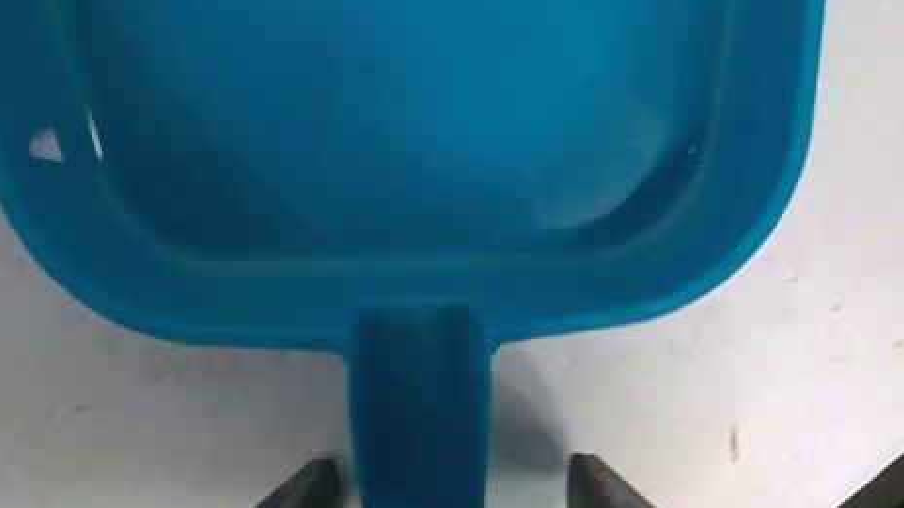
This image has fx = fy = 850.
- lateral gap to the blue dustpan @ (399, 134): left 0.8 centimeters
